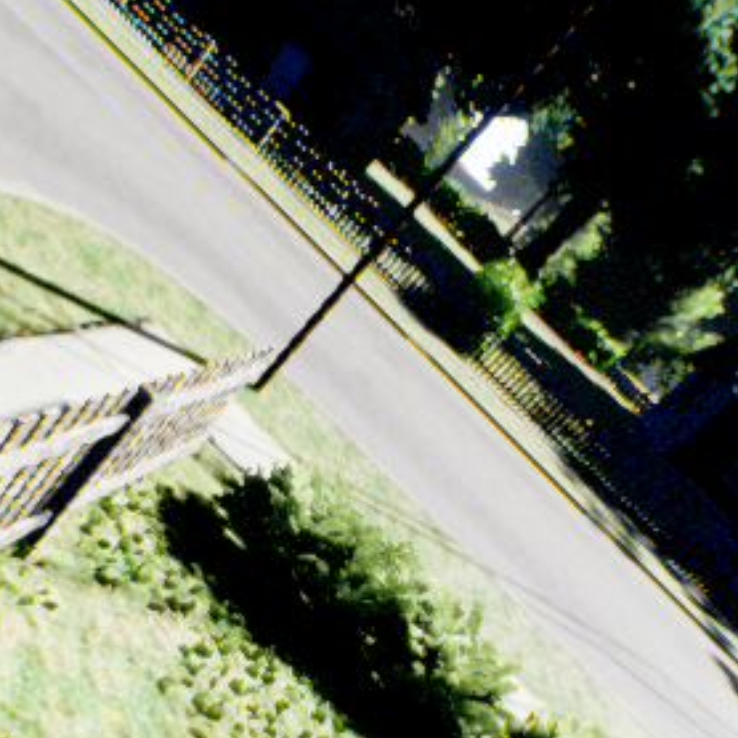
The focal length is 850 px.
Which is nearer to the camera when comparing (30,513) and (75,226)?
(30,513)

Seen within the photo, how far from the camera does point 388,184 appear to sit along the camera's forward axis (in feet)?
174

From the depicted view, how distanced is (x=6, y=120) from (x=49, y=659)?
27.7 ft

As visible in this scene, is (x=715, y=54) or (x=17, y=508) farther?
(x=715, y=54)

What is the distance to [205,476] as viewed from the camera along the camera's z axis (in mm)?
7368

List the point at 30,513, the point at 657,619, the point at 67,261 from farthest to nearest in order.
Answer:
1. the point at 657,619
2. the point at 67,261
3. the point at 30,513

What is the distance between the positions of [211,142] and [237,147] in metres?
1.93

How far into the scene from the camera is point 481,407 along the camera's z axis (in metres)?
19.3

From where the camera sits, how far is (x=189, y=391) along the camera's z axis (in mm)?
5619

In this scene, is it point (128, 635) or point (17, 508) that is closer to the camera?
point (17, 508)

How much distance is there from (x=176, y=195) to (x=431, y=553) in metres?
7.66

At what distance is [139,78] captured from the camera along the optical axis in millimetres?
19977

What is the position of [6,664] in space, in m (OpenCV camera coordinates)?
(-1.88, 1.52, 4.09)

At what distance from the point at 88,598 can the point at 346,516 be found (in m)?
2.38

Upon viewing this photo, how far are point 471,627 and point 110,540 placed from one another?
3085 mm

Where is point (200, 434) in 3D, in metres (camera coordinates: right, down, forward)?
(-1.44, 0.57, 7.16)

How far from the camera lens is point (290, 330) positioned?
13.1m

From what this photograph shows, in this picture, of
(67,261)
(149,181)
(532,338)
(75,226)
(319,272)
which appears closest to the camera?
(67,261)

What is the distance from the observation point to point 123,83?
18.1 metres

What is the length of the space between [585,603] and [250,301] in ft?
23.0

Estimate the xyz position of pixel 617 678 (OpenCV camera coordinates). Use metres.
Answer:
(3.48, 4.35, 11.55)

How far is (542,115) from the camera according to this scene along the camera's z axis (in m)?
61.2

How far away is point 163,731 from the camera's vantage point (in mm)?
4493
